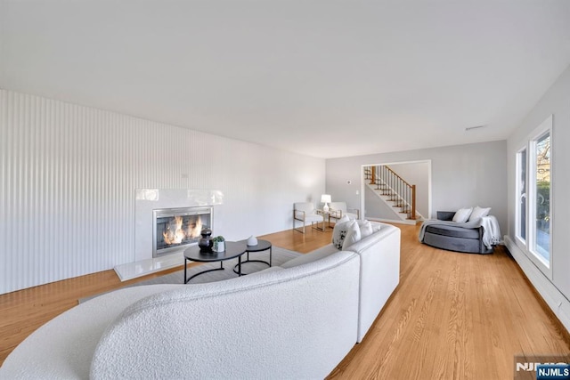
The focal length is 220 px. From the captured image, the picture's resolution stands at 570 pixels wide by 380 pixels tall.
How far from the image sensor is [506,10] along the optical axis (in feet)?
4.50

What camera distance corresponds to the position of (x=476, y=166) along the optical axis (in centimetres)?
521

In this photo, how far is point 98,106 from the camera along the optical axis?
2961mm

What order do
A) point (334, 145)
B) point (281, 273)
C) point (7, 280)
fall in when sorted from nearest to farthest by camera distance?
point (281, 273)
point (7, 280)
point (334, 145)

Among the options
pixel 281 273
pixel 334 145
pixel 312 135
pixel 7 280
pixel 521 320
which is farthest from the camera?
pixel 334 145

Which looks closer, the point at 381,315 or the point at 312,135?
the point at 381,315

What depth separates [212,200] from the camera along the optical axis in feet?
14.6

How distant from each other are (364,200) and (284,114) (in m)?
5.48

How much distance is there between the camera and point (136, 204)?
3.48m

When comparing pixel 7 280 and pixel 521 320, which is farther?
pixel 7 280

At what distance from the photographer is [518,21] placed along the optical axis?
4.82 feet

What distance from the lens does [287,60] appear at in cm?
191

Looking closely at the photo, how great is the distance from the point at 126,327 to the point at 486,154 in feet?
22.6

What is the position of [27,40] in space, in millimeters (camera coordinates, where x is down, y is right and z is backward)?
(-1136, -1957, -1661)

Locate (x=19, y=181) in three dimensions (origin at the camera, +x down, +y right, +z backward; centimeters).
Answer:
(-9, -310, -255)

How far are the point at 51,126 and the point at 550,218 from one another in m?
5.86

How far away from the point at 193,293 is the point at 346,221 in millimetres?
2579

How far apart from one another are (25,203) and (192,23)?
2.96 meters

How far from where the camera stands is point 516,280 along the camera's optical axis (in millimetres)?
2896

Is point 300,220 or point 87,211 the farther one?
point 300,220

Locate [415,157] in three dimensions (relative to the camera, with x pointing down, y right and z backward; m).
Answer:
(-0.88, 3.56, -5.98)

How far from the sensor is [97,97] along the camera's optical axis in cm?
266

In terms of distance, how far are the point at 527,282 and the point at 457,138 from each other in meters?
3.02
